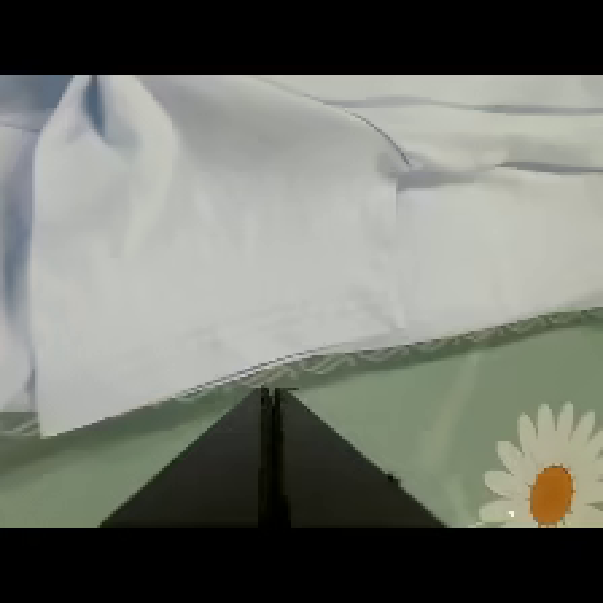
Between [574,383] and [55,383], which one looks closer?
[55,383]

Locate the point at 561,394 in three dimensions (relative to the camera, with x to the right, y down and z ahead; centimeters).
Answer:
(17.3, 5.1, 39.9)

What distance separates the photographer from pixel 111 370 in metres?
0.276

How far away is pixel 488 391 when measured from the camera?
372 millimetres

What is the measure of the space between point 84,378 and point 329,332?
0.120m

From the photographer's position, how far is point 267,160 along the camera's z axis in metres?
0.302

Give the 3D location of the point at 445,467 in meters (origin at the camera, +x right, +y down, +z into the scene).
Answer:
(0.092, 0.086, 0.360)

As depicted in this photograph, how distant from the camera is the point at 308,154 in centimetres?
31.2

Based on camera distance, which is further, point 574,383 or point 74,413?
point 574,383

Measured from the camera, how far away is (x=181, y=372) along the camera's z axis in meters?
0.290

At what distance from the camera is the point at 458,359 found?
362 millimetres

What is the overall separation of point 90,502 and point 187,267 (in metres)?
0.109

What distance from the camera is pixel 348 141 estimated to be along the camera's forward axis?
1.053ft

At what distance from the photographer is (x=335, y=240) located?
1.056ft

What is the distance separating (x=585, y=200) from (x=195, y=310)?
260 millimetres

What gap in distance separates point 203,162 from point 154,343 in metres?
0.083

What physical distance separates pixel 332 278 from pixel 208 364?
0.076 metres

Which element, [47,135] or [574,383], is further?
[574,383]

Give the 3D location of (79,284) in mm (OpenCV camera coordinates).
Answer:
(-83, -12, 268)

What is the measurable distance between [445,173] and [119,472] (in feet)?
0.738

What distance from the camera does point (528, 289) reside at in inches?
15.07
